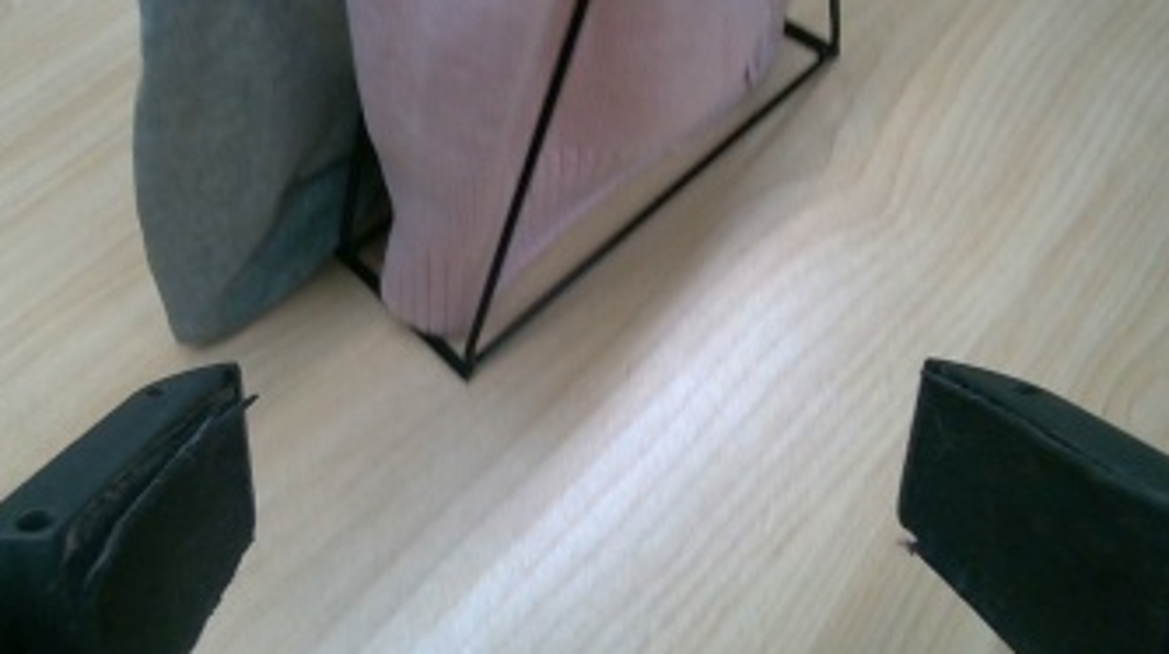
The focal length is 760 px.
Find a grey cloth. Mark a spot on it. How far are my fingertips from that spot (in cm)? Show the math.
Where the fingertips would meet: pixel (559, 403), depth ≈ 11.4 cm
Grey cloth: pixel (250, 103), depth ≈ 19.6 cm
Forward = object depth - fingertip depth = 19.6 - 11.4 = 8.2 cm
Right of the fingertips ≈ -7.3 cm
Down from the fingertips ≈ -7.2 cm
Total distance = √(forward² + right² + down²) = √(8.2² + (-7.3)² + (-7.2)²) = 13.1 cm
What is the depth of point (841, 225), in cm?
25.2
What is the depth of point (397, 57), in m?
0.16
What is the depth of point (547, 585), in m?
0.21
